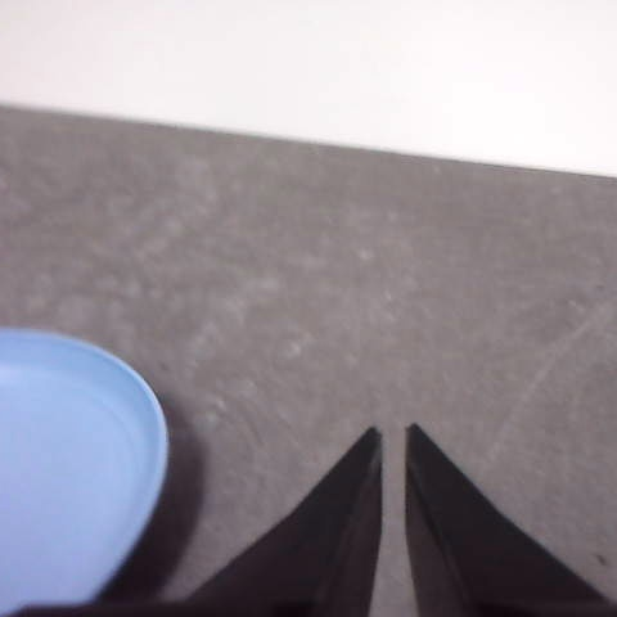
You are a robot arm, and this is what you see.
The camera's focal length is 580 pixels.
Tell me which way, left or right, the TCP should go for the blue plate at x=67, y=423. Format: JSON Answer: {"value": "left"}
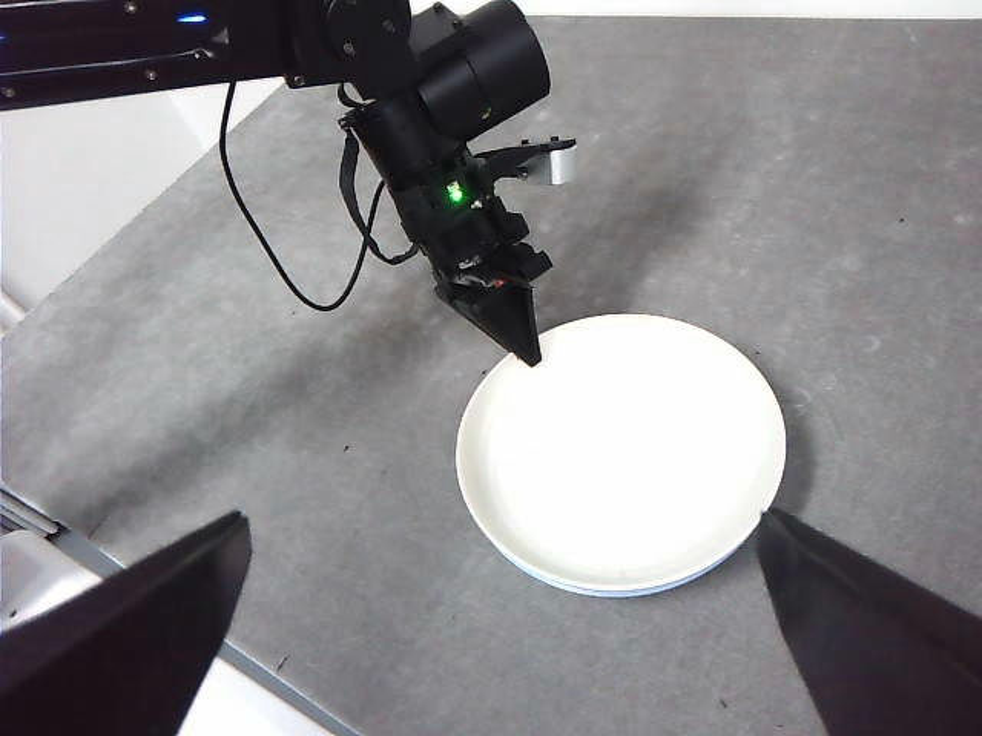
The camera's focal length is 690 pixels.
Tell me which way, left or right, the TCP should go for the white plate at x=622, y=460. Format: JSON Answer: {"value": "right"}
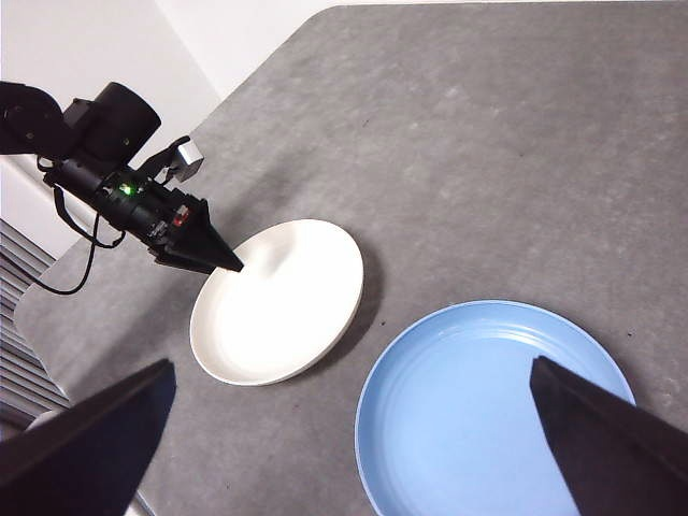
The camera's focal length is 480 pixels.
Tell me which way, left or right, the TCP should go for the white plate at x=266, y=319. Format: JSON Answer: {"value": "left"}
